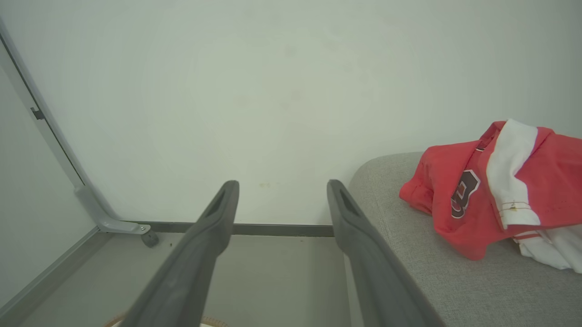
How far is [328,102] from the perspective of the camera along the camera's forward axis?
19.85 inches

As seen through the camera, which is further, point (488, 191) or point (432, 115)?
point (432, 115)

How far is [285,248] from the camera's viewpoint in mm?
688

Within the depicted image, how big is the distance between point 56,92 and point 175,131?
35.5 centimetres

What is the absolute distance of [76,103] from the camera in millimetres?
587

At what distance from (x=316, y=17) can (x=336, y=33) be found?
0.161 ft

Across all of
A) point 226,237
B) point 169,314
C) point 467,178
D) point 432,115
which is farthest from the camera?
point 432,115

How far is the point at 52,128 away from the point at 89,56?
287 millimetres

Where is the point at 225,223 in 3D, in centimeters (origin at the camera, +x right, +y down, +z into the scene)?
(-2.5, 2.4, 8.7)

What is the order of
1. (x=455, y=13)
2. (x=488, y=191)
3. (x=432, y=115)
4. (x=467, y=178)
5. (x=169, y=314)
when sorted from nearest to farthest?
(x=169, y=314) → (x=488, y=191) → (x=467, y=178) → (x=455, y=13) → (x=432, y=115)

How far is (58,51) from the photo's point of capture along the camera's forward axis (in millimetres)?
516

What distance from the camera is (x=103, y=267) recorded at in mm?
684

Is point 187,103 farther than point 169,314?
Yes

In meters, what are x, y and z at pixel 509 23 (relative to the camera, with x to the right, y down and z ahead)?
(0.406, -0.261, 0.377)

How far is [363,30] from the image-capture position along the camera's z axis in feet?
1.39

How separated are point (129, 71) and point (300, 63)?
0.42 m

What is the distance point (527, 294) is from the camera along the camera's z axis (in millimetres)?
190

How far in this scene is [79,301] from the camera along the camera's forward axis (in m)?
0.59

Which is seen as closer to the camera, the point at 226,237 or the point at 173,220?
the point at 226,237

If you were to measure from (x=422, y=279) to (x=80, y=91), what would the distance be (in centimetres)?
84.9

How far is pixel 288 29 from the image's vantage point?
1.447 ft

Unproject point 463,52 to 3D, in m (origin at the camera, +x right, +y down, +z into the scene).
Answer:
(0.342, -0.221, 0.416)

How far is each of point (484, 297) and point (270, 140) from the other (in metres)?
0.48
